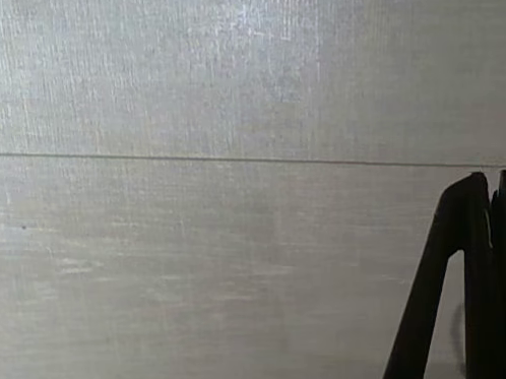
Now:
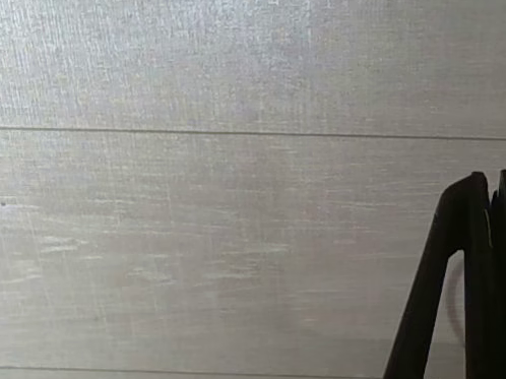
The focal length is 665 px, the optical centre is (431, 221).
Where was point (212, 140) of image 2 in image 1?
[225, 167]
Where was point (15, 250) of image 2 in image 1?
[33, 272]
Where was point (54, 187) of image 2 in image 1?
[73, 211]
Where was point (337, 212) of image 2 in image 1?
[342, 236]
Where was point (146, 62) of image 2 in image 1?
[166, 93]
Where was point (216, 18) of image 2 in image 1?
[232, 53]
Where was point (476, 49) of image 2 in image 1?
[472, 81]
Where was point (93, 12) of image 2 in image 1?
[119, 47]
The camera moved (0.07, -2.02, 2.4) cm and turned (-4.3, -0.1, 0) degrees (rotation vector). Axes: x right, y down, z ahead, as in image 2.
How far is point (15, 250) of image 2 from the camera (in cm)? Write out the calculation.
In image 1: (33, 272)
Lens distortion: small
Corrected for the turn = (33, 272) rotated by (4.3, 0.1, 0) degrees = (36, 222)
Shift in y = 222 - 250 = -28 px
Pixels from centre = 222 - 221 = 1 px
Depth = (focal length * move down - pixels from centre * move ahead) / shift = (665 * (-2.02) - 1 * 2.4) / (-28) = (-1343.3 - 2.4) / (-28) = -1345.7 / (-28) = 48.1 cm
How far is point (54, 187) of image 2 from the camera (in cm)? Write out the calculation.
In image 1: (73, 211)
Lens distortion: small
Corrected for the turn = (73, 211) rotated by (4.3, 0.1, 0) degrees = (73, 161)
Shift in y = 161 - 187 = -26 px
Pixels from centre = 161 - 221 = -60 px
Depth = (focal length * move down - pixels from centre * move ahead) / shift = (665 * (-2.02) - (-60) * 2.4) / (-26) = (-1343.3 - (-144)) / (-26) = -1199.3 / (-26) = 46.1 cm
